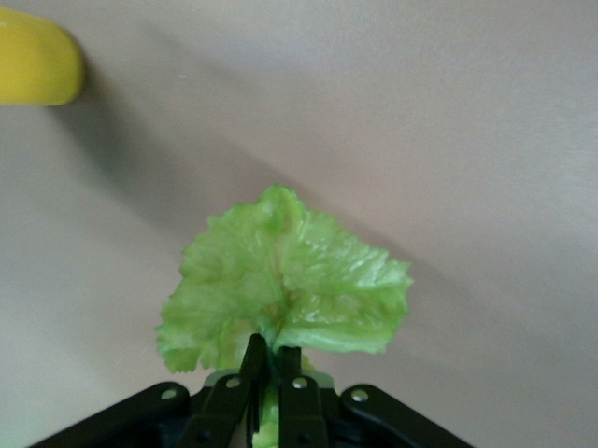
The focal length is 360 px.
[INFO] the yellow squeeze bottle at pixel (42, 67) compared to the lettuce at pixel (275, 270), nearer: the lettuce
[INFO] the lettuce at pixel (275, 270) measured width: 93 millimeters
